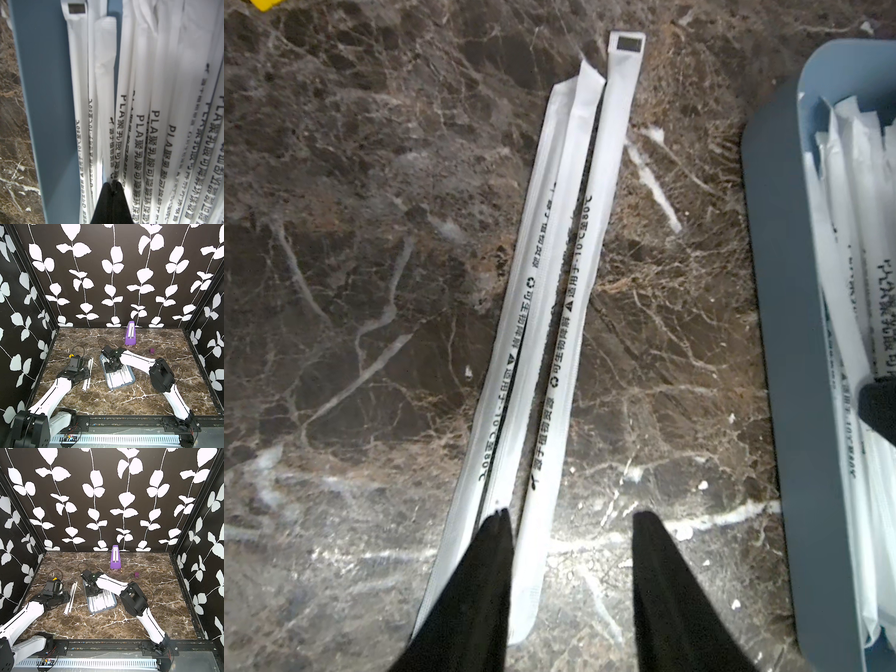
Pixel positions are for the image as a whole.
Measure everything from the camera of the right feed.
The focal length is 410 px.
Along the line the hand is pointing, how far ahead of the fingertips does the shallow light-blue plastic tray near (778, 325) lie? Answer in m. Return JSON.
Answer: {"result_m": 0.090}
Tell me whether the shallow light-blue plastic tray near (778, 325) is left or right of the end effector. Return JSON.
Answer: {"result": "right"}
